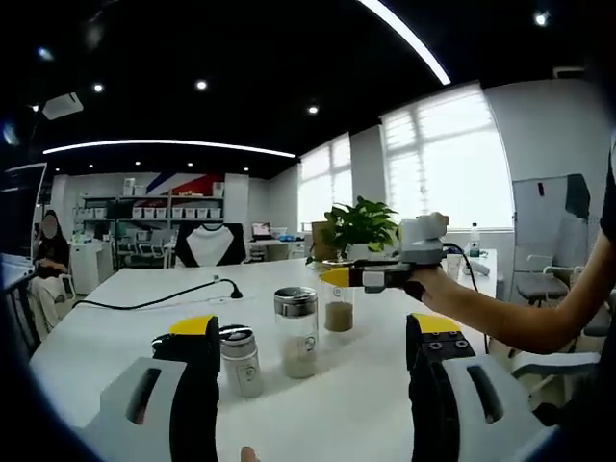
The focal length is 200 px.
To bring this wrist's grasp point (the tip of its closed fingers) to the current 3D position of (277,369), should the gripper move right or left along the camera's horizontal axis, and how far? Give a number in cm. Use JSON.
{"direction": "left", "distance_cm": 5.1}

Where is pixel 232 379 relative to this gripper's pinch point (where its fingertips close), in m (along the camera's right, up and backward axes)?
(-0.091, -0.120, -0.044)

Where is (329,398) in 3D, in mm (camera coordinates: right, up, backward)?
(18, -201, -176)

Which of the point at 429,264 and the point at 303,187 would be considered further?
the point at 303,187

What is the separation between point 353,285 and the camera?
10.94 inches

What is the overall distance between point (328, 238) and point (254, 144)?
12.858 feet

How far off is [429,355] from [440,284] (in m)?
0.210

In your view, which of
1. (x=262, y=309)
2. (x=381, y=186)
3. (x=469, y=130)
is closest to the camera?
(x=262, y=309)

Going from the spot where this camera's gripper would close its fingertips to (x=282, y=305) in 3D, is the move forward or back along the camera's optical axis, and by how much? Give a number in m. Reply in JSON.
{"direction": "forward", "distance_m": 0.100}

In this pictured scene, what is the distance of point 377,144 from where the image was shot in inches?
108.19

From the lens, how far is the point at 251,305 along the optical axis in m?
0.499

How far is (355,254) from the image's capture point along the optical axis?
0.980 meters

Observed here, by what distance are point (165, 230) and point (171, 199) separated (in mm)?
811

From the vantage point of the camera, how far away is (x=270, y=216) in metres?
5.675

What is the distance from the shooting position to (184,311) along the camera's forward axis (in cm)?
40.0

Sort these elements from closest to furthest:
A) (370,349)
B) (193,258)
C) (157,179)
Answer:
(370,349)
(193,258)
(157,179)

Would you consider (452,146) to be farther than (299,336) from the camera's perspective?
Yes

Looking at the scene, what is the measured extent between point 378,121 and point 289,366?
3.234 m

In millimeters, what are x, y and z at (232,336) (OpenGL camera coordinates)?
(-87, -113, -180)

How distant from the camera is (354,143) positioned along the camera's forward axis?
10.226ft

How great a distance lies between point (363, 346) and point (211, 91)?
3.334 meters

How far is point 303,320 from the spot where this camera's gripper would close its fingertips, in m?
0.115

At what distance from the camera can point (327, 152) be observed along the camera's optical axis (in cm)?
376.8

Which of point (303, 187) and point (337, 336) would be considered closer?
point (337, 336)

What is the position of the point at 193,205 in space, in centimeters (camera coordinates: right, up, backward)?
(-304.7, 59.3, -445.4)

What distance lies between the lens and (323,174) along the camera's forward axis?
152.47 inches

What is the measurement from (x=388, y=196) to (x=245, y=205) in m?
3.792
